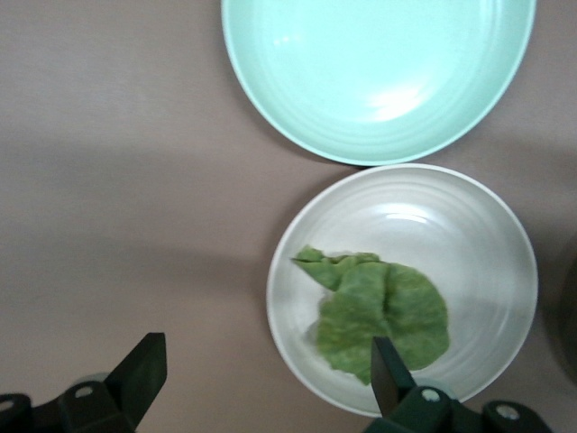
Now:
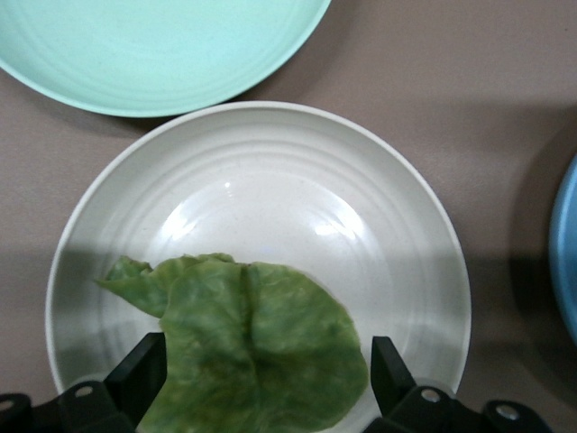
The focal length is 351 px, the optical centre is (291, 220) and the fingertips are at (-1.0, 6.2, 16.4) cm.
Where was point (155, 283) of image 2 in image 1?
[332, 268]
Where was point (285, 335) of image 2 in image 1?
[408, 313]
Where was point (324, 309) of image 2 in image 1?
[433, 301]
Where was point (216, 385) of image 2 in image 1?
[363, 336]
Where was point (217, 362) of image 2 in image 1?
[365, 322]
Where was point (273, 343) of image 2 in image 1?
[400, 316]
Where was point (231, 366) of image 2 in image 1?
[374, 327]
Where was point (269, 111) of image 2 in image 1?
[433, 171]
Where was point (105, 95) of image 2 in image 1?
[314, 132]
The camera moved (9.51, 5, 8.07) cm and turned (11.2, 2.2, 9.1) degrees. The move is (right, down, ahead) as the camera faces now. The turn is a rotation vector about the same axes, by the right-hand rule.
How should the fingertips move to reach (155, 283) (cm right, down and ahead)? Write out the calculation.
In image 1: (332, 268)
Lens distortion: small
Without the rotation = (332, 268) rotated by (-11.2, -2.2, -9.1) degrees = (333, 334)
Parallax in x = 333 - 155 = 178 px
Pixels from centre = 333 - 291 = 42 px
Depth = (focal length · move right - pixels from centre · move ahead) / parallax = (351 · 9.51 - 42 · 8.07) / 178 = (3338.01 - 338.94) / 178 = 2999.07 / 178 = 16.8 cm
Right of the camera = (x - centre x) · depth / focal length = (155 - 291) · 16.8 / 351 = -6.5 cm
Down from the camera = (y - centre y) · depth / focal length = (283 - 220) · 16.8 / 351 = 3.0 cm
Offset = (right, down, depth) - fingertips = (-6.5, 3.0, 16.8) - (-1.0, 6.2, 16.4) = (-5.5, -3.2, 0.4) cm
Between the fingers? no
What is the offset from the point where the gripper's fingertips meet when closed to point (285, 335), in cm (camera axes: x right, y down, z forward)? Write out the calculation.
In image 1: (408, 313)
Lens distortion: small
Without the rotation = (408, 313) rotated by (-11.2, -2.2, -9.1) degrees = (420, 369)
Parallax in x = 420 - 285 = 135 px
Pixels from centre = 420 - 291 = 129 px
Depth = (focal length · move right - pixels from centre · move ahead) / parallax = (351 · 9.51 - 129 · 8.07) / 135 = (3338.01 - 1041.03) / 135 = 2296.98 / 135 = 17.0 cm
Right of the camera = (x - centre x) · depth / focal length = (285 - 291) · 17.0 / 351 = -0.3 cm
Down from the camera = (y - centre y) · depth / focal length = (335 - 220) · 17.0 / 351 = 5.6 cm
Offset = (right, down, depth) - fingertips = (-0.3, 5.6, 17.0) - (-1.0, 6.2, 16.4) = (0.7, -0.6, 0.6) cm
Between the fingers? maybe
